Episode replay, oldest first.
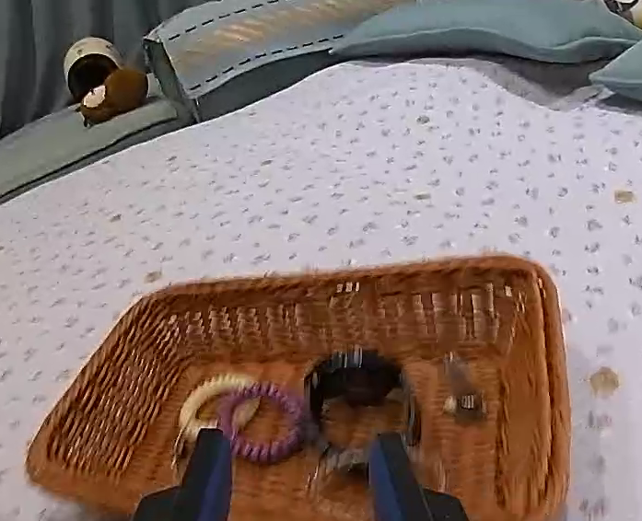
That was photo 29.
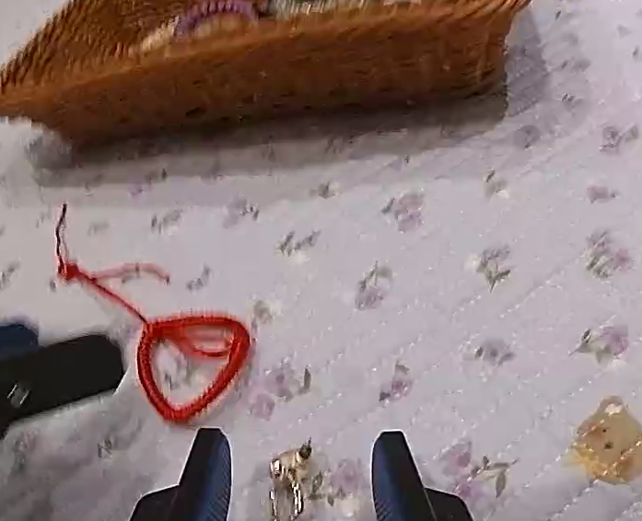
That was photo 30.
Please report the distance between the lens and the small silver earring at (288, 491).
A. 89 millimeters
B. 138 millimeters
B

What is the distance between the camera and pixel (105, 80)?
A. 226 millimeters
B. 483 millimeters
A

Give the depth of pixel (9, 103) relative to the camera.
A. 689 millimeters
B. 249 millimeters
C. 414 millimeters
B

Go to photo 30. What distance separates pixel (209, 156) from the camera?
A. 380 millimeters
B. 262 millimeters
B

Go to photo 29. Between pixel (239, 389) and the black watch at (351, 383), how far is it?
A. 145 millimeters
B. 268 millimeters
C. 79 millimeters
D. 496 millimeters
C

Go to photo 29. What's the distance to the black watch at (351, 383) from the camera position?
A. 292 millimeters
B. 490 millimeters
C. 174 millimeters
A

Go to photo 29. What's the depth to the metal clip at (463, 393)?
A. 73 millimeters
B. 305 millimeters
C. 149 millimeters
B

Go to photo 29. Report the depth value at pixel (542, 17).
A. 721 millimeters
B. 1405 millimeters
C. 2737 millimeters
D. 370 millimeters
A

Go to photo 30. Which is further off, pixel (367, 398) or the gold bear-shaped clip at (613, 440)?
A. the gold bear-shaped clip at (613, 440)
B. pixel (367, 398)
B

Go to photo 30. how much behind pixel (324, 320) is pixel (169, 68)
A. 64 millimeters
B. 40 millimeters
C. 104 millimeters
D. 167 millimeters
B

